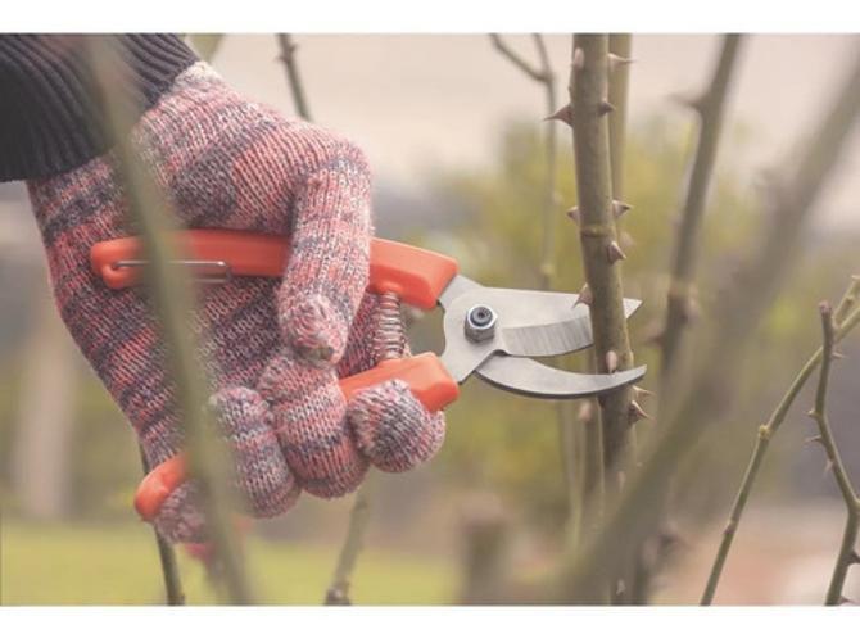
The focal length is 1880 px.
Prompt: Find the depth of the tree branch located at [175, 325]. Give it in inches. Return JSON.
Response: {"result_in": 17.0}

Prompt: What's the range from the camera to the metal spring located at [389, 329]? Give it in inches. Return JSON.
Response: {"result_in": 26.2}

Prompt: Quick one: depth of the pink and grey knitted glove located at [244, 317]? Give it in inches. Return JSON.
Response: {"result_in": 26.3}

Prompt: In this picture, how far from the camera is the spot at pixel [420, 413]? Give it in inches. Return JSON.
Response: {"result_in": 24.9}

